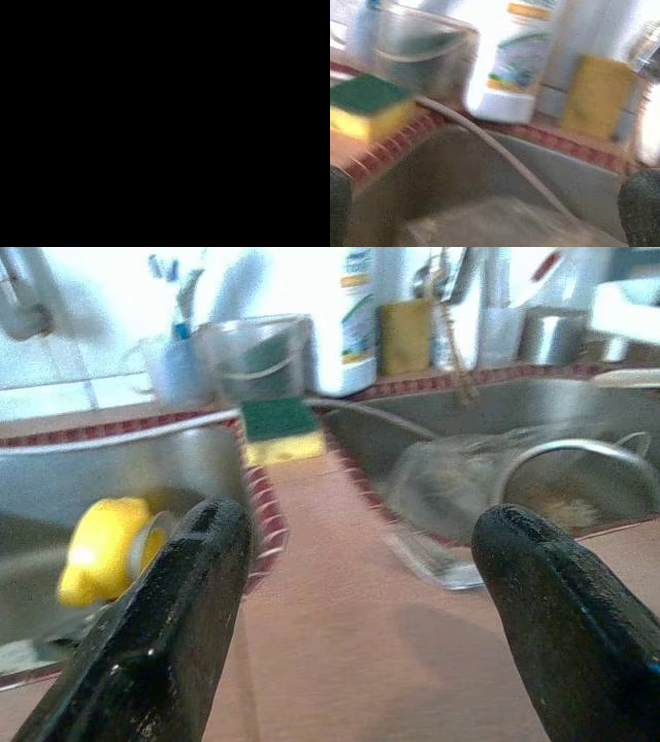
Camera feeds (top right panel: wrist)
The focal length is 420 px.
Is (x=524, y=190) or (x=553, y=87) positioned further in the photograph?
(x=553, y=87)

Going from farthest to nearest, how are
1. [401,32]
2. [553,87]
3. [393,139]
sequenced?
[553,87]
[401,32]
[393,139]

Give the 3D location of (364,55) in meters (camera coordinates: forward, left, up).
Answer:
(0.510, 0.164, 0.086)

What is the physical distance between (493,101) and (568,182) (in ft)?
0.391

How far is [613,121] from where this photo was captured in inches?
19.19

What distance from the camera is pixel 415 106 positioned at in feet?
1.372

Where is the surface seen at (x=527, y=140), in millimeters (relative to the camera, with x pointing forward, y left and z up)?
(459, -34, -19)

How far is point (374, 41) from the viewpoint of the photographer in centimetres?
50.2

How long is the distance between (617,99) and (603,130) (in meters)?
0.038

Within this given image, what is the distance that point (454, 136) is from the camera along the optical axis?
0.453 metres

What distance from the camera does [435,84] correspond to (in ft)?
1.477

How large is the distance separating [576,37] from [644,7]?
7.5cm

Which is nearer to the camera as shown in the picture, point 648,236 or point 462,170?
point 648,236

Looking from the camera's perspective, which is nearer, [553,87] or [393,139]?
[393,139]

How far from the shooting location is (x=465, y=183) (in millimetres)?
466

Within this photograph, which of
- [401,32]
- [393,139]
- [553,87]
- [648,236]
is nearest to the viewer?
[648,236]

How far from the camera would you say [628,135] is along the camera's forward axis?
0.467 meters

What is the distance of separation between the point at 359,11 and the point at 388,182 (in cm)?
24.6

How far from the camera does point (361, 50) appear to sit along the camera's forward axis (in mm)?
509

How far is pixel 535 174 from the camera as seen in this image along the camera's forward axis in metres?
0.462

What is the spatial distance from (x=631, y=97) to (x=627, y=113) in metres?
0.020

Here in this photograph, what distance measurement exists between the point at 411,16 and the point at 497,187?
20.6cm

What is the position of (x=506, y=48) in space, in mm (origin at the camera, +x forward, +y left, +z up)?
(431, -11, 75)
